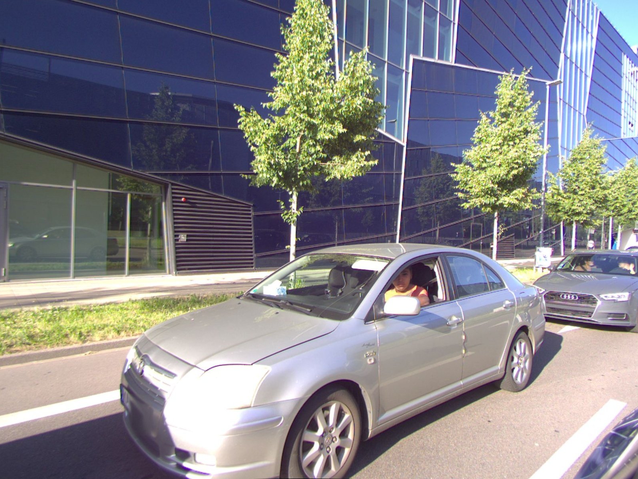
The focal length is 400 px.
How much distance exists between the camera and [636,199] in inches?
1112

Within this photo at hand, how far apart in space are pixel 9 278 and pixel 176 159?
4978 mm

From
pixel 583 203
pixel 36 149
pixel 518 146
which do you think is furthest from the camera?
pixel 583 203

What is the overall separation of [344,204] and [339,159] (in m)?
7.32

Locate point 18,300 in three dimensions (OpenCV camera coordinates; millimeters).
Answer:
(-5567, 1085, 7167)

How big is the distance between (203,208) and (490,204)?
11068 mm

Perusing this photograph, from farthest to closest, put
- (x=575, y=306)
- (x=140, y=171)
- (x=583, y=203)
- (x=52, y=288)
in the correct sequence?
(x=583, y=203)
(x=140, y=171)
(x=52, y=288)
(x=575, y=306)

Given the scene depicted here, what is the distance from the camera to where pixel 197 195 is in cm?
1189

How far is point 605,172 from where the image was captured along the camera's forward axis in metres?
21.3

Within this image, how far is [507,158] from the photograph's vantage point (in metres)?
14.3

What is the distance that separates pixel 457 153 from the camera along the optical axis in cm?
2174

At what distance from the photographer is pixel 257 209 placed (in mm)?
13278

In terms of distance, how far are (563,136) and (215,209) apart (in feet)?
103

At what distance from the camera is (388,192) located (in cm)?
1792

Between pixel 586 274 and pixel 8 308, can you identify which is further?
pixel 586 274

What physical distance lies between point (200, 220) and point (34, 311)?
19.4 feet

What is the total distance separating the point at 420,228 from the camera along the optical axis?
19760mm

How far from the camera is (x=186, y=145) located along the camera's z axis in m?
11.6

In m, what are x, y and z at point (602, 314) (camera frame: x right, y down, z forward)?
(4.84, 1.23, 6.96)

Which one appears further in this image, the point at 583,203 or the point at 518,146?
the point at 583,203

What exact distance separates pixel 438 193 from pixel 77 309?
17751 millimetres

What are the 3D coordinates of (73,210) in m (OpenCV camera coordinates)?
(-6.31, -0.73, 9.97)

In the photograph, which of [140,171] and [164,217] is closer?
[140,171]
